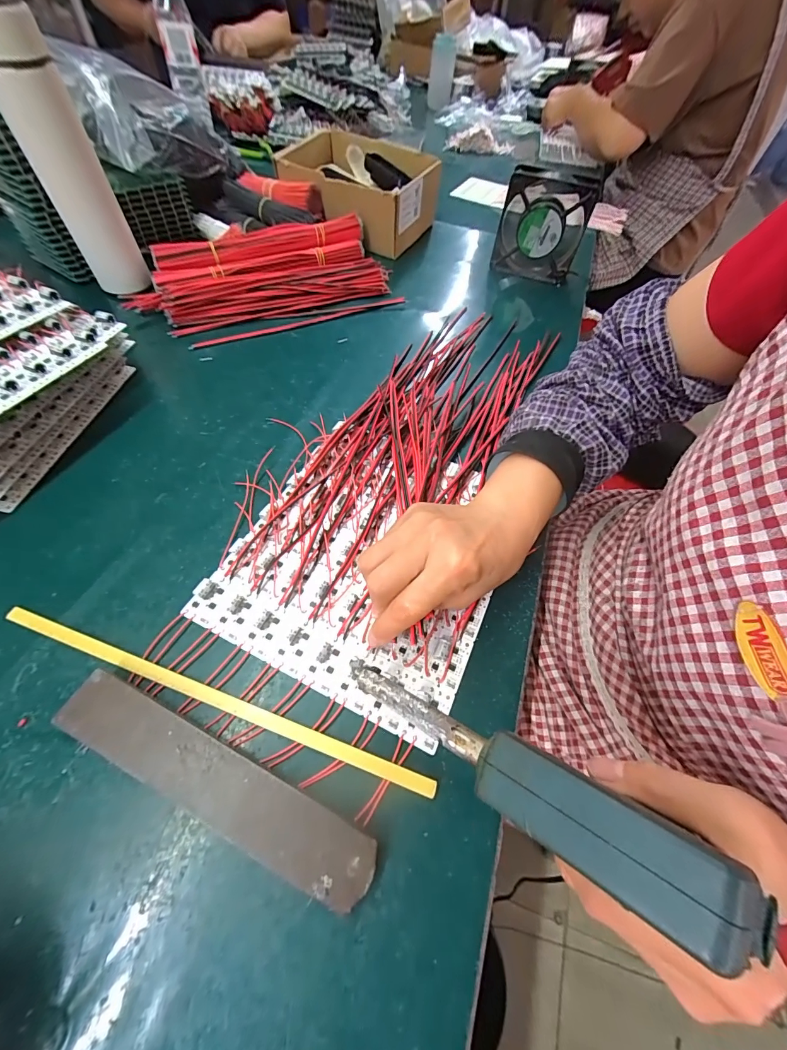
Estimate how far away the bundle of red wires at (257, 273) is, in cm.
50.5
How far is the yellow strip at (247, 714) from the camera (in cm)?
24.4
